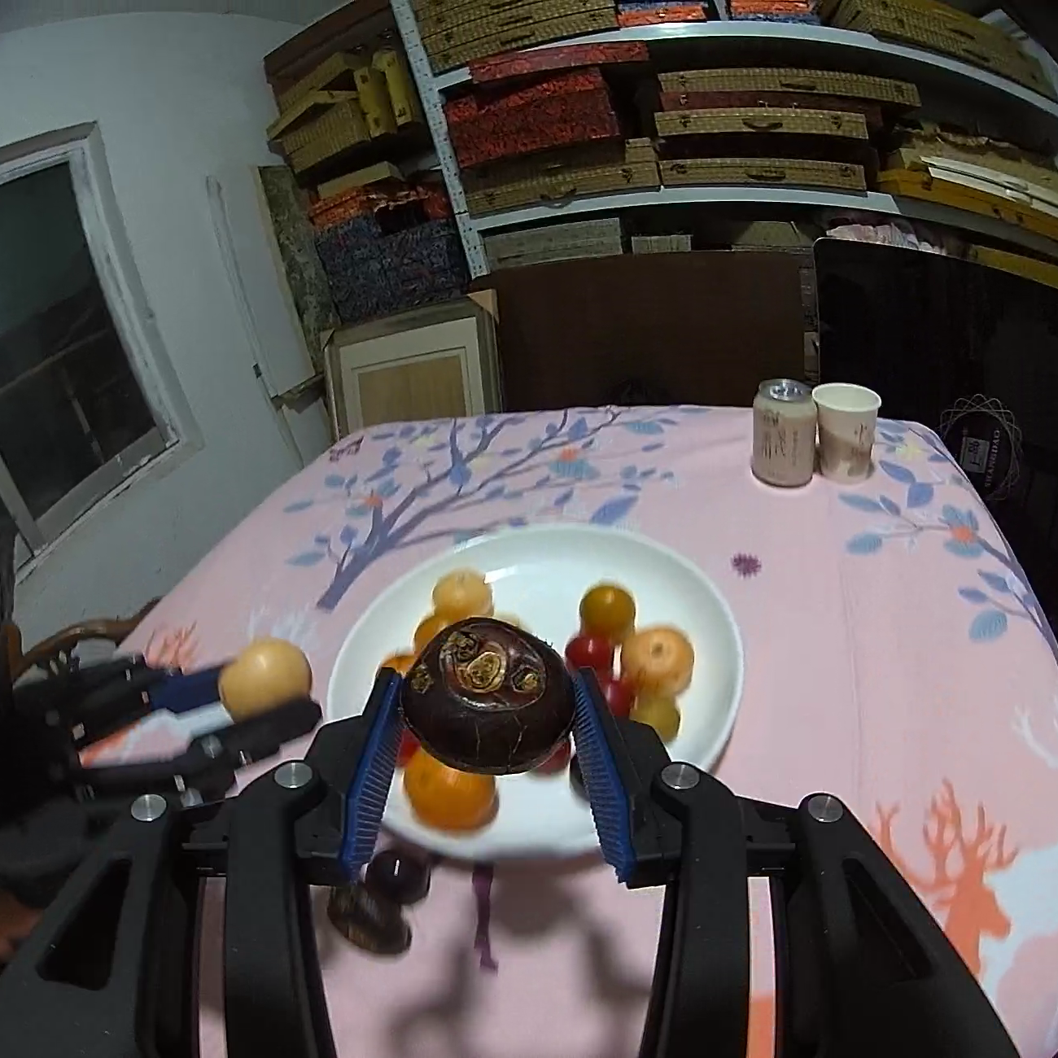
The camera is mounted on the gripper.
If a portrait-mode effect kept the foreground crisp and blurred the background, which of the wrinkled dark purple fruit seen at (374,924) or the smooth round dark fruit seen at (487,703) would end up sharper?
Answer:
the smooth round dark fruit
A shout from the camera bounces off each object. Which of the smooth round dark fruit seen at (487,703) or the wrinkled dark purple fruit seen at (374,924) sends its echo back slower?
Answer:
the wrinkled dark purple fruit
